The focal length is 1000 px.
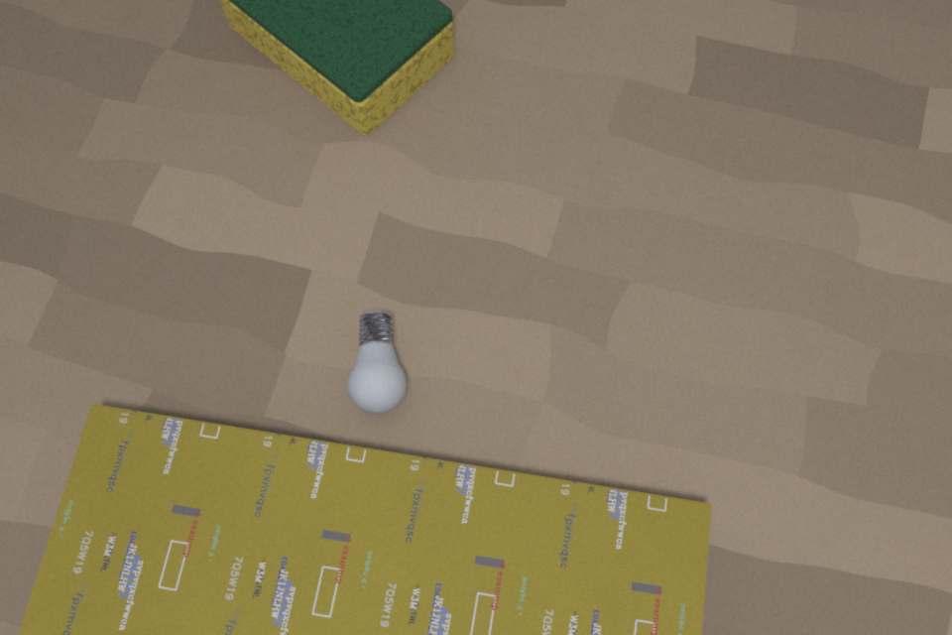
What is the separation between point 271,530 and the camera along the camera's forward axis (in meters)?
0.36

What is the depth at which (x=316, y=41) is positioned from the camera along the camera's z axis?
1.413 feet

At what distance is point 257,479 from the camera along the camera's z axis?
36.7 cm

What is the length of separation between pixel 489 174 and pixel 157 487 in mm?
192

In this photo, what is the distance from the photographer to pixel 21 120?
45.6cm

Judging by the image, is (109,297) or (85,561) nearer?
(85,561)

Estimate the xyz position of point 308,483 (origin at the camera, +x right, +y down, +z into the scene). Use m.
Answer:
(-0.061, 0.061, 0.367)

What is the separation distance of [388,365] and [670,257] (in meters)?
0.13

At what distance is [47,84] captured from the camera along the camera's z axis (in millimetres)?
463

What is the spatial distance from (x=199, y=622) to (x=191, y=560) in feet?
0.07

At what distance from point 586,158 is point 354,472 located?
17.7cm

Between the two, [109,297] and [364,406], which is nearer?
[364,406]

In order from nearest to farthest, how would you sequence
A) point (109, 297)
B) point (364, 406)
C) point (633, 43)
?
point (364, 406) → point (109, 297) → point (633, 43)

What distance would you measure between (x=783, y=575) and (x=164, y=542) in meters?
0.23

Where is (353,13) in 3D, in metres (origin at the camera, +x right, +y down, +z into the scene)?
(-0.053, -0.132, 0.436)

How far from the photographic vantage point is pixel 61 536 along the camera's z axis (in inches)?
14.20

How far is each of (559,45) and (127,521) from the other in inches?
11.05

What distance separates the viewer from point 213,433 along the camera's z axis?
1.227 ft

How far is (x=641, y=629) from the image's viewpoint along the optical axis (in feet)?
1.14

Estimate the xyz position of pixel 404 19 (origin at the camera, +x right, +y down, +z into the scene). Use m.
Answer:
(-0.031, -0.129, 0.434)

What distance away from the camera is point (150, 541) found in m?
0.36

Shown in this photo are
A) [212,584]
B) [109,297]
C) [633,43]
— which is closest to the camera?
[212,584]

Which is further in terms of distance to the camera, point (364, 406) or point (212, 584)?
point (364, 406)
